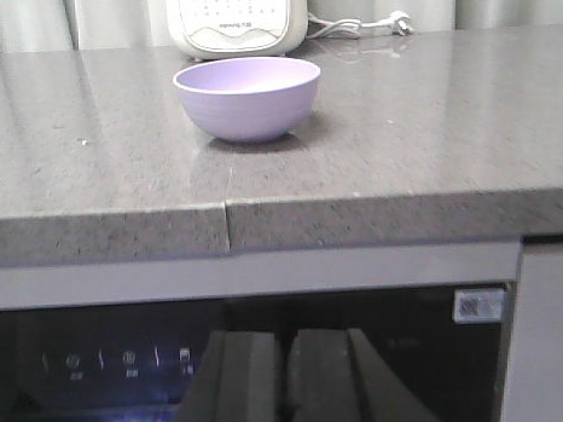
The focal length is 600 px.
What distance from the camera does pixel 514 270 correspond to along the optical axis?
0.487 m

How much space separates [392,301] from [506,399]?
0.148 meters

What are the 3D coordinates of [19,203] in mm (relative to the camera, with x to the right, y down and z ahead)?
(-200, -5, 461)

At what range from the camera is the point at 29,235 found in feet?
1.473

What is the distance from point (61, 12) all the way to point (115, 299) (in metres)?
0.701

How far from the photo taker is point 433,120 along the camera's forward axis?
1.937 ft

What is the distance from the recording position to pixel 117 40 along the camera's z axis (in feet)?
3.383

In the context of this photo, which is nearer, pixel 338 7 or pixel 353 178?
pixel 353 178

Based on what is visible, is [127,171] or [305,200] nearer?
[305,200]

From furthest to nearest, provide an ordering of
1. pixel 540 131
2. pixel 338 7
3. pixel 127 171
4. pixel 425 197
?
1. pixel 338 7
2. pixel 540 131
3. pixel 127 171
4. pixel 425 197

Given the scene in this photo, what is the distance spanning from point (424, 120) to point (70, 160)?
33.8 centimetres

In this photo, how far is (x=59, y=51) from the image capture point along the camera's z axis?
1.029 meters

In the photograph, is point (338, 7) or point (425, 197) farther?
point (338, 7)

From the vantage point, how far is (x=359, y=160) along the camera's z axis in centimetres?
50.4

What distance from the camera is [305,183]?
1.528 ft

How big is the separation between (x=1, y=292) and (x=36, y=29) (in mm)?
681

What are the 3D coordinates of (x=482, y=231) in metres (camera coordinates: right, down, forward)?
(0.153, 0.016, 0.455)

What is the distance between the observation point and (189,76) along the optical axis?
0.579 metres

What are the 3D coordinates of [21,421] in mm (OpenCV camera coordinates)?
(-235, 190, 545)

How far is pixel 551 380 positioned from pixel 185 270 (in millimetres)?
334

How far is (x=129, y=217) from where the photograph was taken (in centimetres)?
44.2

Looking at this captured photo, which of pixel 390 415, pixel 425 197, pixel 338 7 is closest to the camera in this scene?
pixel 390 415

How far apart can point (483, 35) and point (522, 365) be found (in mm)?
613
